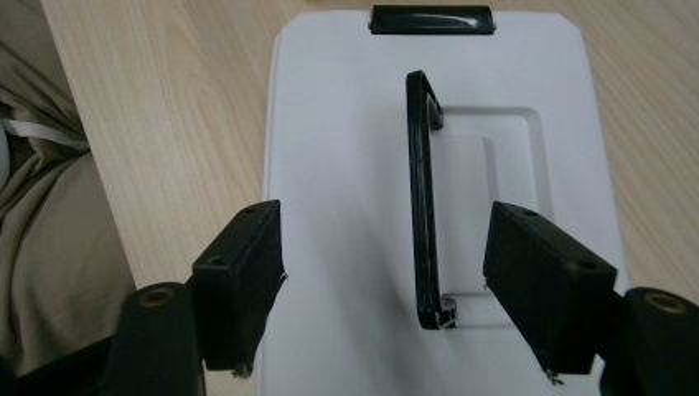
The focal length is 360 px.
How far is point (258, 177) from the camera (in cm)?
21.0
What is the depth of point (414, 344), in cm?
16.9
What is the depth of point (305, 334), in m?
0.171
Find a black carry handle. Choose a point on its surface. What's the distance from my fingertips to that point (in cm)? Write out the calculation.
Where the fingertips would meet: pixel (377, 218), depth: about 11.2 cm
Black carry handle: pixel (426, 117), depth: about 14.8 cm
Ahead = object depth - fingertip depth = 14.8 - 11.2 = 3.6 cm
Right of the fingertips: about 2.3 cm
Down from the fingertips: about -4.0 cm
Distance = sqrt(ahead^2 + right^2 + down^2) = sqrt(3.6^2 + 2.3^2 + (-4.0)^2) = 5.9 cm
